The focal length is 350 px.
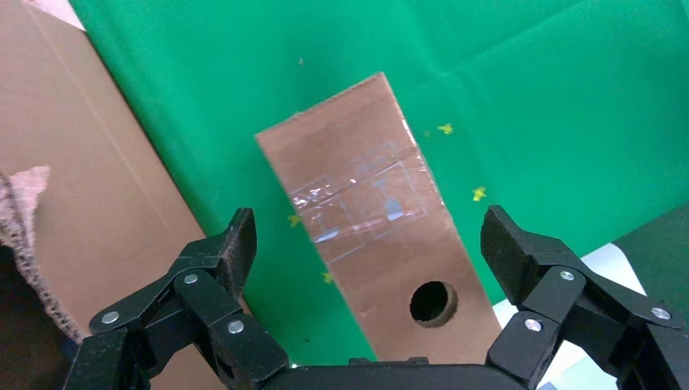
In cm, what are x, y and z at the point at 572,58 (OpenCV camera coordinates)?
(19.3, -12.0, 29.7)

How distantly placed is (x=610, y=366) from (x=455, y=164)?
217 millimetres

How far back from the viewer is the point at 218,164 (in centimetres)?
28.3

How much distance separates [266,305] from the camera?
1.020ft

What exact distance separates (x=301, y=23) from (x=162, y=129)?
136 millimetres

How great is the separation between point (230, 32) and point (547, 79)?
262mm

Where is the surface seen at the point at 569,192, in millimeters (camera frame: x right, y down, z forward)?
(202, -7, 318)

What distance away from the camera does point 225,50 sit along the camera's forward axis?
0.883ft

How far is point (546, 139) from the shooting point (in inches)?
12.03

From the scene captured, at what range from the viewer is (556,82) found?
0.299 m

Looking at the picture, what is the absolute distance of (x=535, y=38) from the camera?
291mm

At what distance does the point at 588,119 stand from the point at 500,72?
0.093 m

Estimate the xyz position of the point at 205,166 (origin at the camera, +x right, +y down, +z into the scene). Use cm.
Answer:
(-11.2, -2.6, 28.2)

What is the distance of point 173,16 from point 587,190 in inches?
14.82

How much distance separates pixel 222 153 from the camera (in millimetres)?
282

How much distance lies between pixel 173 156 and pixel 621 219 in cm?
40.4

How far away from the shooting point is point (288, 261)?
0.305 m

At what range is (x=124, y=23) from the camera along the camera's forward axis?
265 mm
